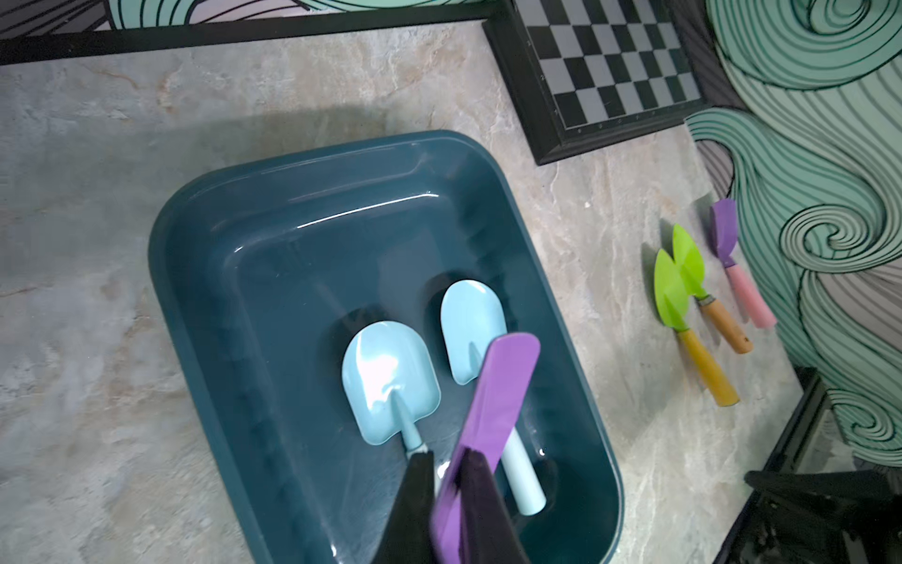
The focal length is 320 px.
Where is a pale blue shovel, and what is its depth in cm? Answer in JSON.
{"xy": [390, 380], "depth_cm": 25.8}
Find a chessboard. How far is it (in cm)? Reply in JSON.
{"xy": [596, 69], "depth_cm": 39.7}
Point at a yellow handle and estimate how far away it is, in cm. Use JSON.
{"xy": [715, 380], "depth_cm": 41.2}
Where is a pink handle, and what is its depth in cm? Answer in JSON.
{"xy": [759, 312], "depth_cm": 49.3}
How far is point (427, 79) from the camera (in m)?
0.341
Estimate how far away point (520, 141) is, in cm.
37.7
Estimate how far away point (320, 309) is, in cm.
25.6
